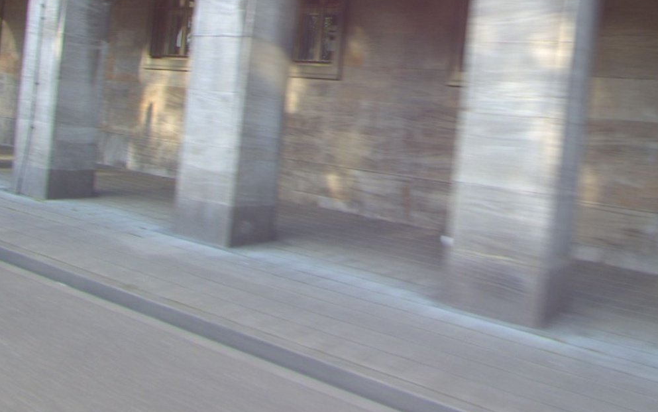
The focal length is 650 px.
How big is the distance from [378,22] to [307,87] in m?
1.73

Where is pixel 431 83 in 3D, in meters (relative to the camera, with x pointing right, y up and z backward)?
(1.56, 1.78, -9.73)

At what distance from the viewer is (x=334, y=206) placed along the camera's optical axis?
10917 millimetres

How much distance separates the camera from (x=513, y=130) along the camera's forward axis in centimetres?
530

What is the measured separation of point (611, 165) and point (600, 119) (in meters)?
0.60

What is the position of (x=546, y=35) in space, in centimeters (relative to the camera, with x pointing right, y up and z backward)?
(177, 133, -507)

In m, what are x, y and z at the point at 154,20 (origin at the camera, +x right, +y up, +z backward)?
(-3.51, 3.66, -13.83)

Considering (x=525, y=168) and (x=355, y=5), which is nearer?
(x=525, y=168)

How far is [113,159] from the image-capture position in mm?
14719

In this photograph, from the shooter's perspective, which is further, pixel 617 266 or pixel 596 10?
pixel 617 266

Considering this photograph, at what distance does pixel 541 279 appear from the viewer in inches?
203

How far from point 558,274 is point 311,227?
4.48m

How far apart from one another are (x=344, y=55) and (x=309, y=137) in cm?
148

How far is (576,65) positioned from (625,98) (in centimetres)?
332

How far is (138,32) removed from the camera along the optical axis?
14.2 meters

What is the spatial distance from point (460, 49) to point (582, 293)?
4.23 meters

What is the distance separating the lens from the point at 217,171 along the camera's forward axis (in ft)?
24.8

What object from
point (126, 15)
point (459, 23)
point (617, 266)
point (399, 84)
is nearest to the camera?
point (617, 266)

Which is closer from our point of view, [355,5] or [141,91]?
[355,5]

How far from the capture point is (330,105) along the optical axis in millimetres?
10991

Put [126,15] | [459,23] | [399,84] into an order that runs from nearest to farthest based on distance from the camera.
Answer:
[459,23] → [399,84] → [126,15]

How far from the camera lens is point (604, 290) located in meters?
6.76

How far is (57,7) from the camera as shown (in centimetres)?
956
